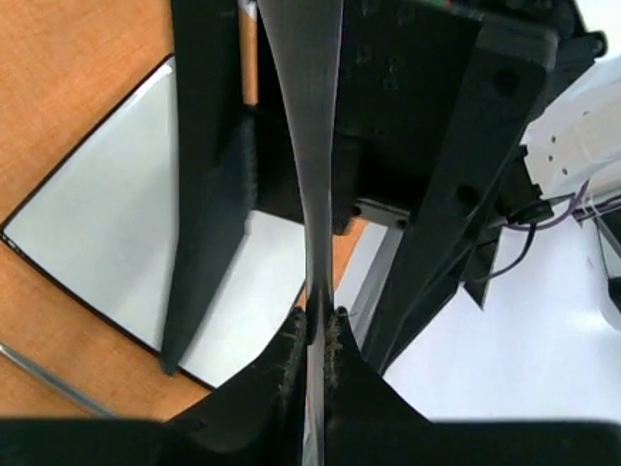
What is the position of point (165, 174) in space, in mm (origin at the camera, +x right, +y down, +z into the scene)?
(-115, -47, 451)

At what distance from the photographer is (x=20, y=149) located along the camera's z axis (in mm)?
396

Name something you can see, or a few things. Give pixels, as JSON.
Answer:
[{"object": "thin flat grey metal strip", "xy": [300, 64]}]

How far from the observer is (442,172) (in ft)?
0.521

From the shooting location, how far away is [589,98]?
0.516m

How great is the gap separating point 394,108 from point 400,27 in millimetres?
27

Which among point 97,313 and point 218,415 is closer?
point 218,415

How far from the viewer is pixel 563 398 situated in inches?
29.83

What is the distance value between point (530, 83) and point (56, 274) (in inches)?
12.84

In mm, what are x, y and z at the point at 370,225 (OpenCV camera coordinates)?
(66, -8, 614)

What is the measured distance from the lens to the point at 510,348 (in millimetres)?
710

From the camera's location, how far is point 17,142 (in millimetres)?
397

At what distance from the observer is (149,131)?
453mm

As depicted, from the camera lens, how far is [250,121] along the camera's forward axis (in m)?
0.183

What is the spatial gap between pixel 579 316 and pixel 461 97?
0.828m

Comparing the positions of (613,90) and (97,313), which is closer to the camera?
(97,313)

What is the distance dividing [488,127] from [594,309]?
2.906 ft

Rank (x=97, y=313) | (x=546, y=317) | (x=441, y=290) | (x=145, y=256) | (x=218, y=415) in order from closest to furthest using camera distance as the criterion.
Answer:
(x=218, y=415), (x=441, y=290), (x=97, y=313), (x=145, y=256), (x=546, y=317)
